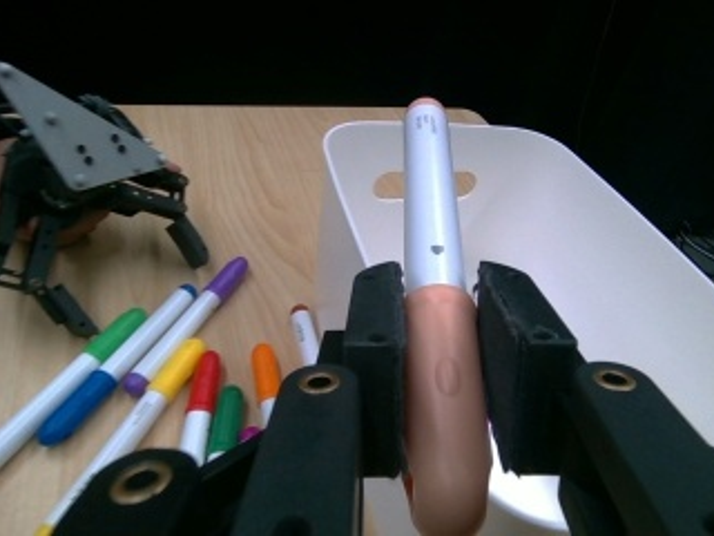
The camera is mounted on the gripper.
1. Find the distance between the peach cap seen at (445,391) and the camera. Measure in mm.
84 millimeters
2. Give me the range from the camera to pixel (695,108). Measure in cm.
130.5 centimeters
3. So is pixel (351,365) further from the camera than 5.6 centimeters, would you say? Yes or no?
yes
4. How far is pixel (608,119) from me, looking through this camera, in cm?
147.1 centimeters
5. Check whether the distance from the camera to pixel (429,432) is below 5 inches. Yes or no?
yes
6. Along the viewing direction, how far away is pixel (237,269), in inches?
15.3 inches
